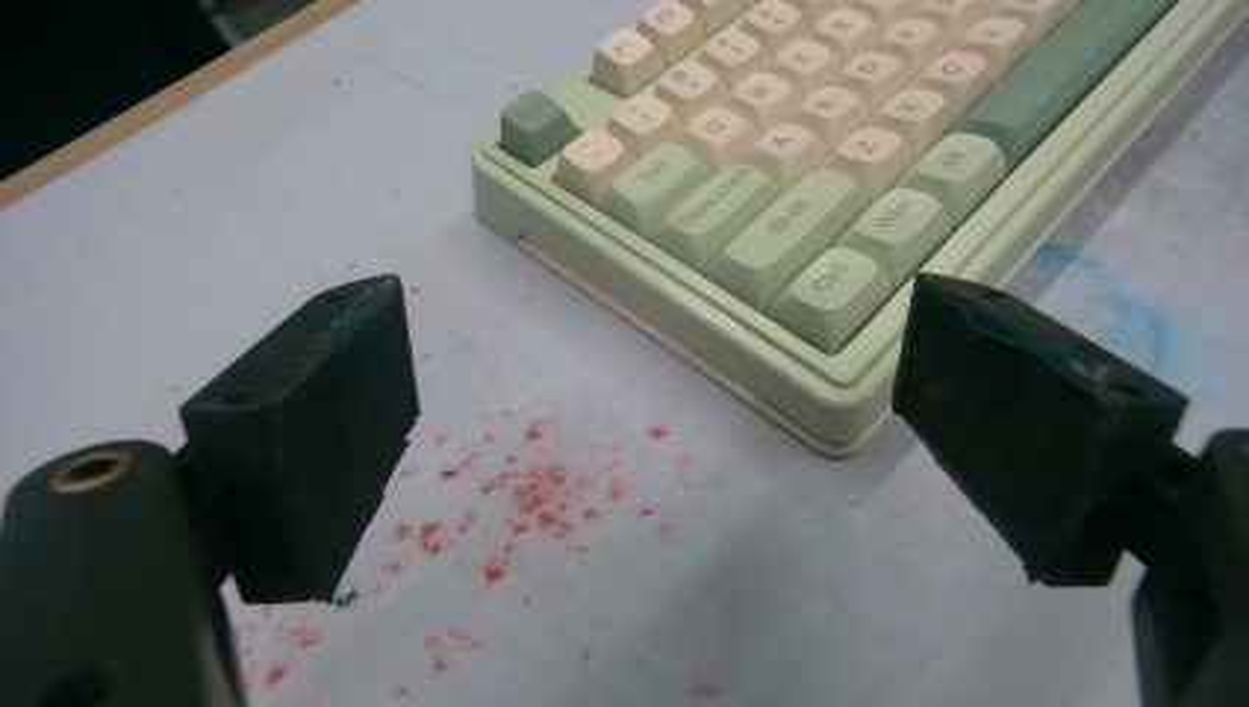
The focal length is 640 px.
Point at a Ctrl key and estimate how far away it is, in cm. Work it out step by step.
Position in the image: (835, 296)
Edges: (796, 334), (871, 259)
Span in pixels = sqrt((871 - 796)^2 + (334 - 259)^2) = 106 px
Actual span ≈ 2.3 cm
Distance = focal length * actual span / span in pixels = 640 * 2.3 / 106 = 13.9 cm
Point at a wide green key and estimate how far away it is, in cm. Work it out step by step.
Position in the image: (1035, 95)
Edges: (1044, 44), (1088, 88)
Span in pixels = sqrt((1088 - 1044)^2 + (88 - 44)^2) = 62 px
Actual span ≈ 1.6 cm
Distance = focal length * actual span / span in pixels = 640 * 1.6 / 62 = 16.5 cm
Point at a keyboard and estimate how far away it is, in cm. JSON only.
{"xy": [790, 151], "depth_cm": 16.2}
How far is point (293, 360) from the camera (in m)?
0.08
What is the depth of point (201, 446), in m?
0.07
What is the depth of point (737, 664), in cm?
12.3
